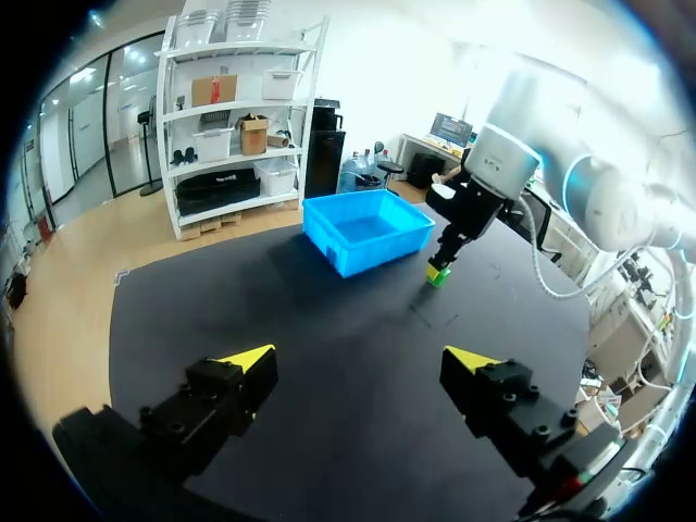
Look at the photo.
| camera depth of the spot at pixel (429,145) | 232.5 cm. |
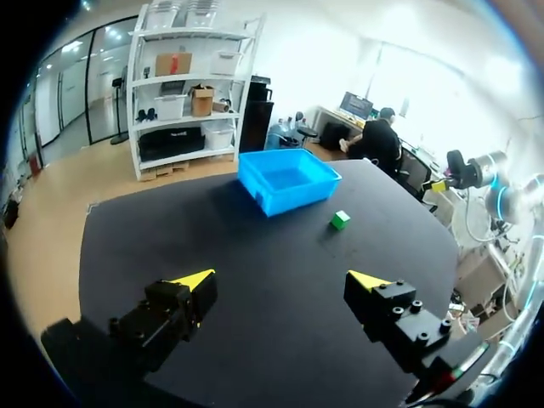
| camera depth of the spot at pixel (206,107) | 132.5 cm. |
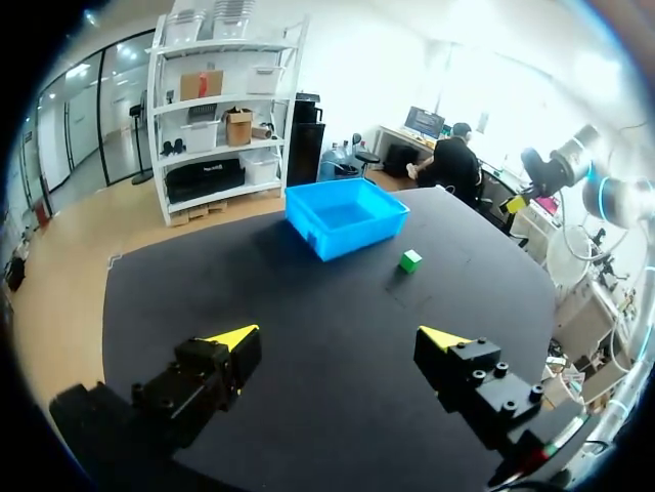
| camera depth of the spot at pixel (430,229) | 55.6 cm. |
